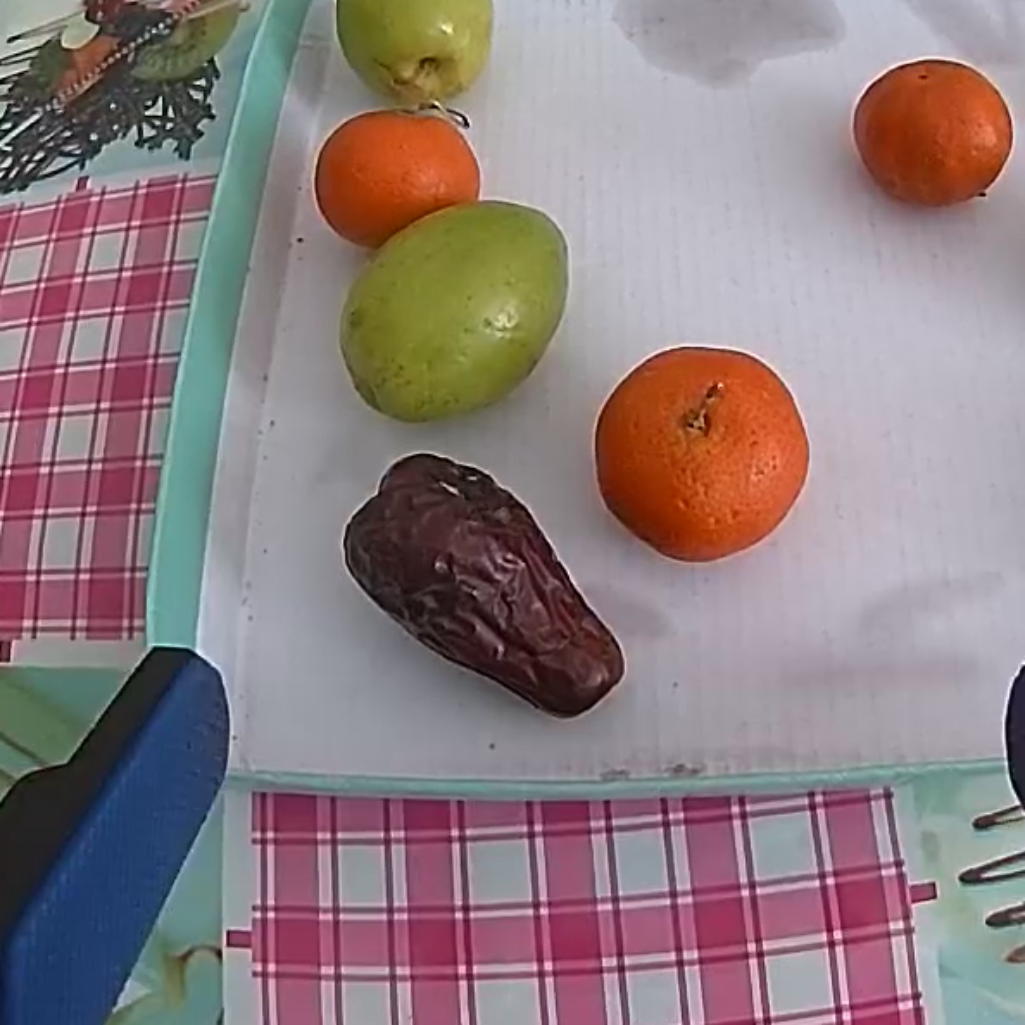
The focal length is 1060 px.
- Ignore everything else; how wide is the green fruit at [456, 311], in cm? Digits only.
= 4.6
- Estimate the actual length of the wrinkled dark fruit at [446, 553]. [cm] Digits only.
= 5.3
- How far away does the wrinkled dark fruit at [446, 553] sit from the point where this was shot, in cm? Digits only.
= 17.4
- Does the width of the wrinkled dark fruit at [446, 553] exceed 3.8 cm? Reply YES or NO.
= NO.
